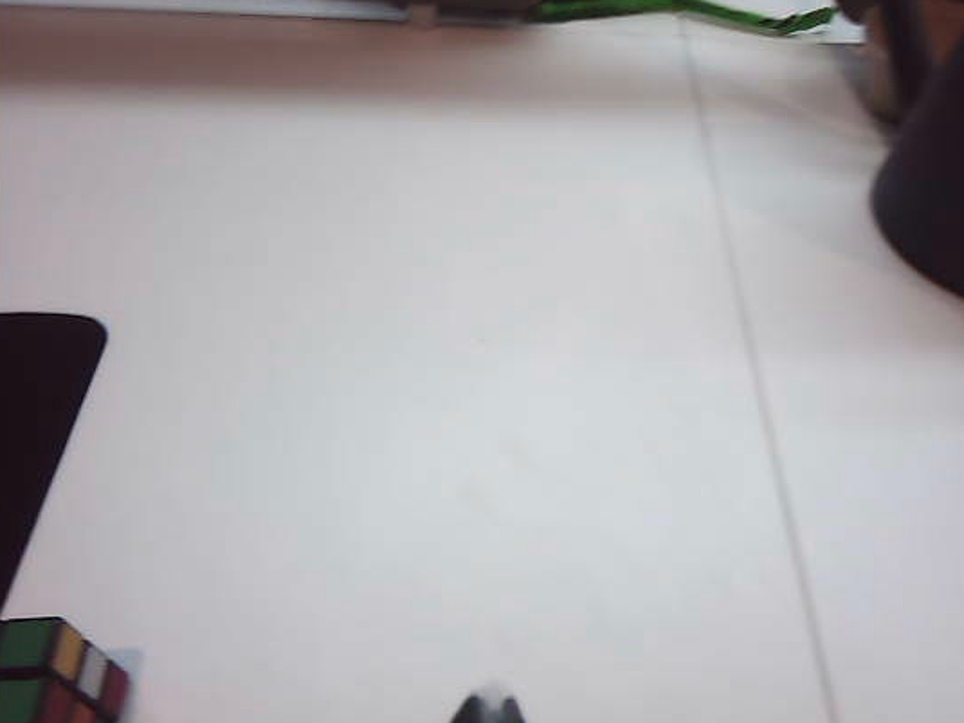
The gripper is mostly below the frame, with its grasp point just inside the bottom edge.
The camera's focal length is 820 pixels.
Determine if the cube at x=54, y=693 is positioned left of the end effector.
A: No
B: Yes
B
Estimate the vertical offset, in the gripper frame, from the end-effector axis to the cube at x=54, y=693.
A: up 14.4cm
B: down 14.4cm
B
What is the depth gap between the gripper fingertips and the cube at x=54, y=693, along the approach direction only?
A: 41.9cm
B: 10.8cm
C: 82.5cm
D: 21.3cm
B
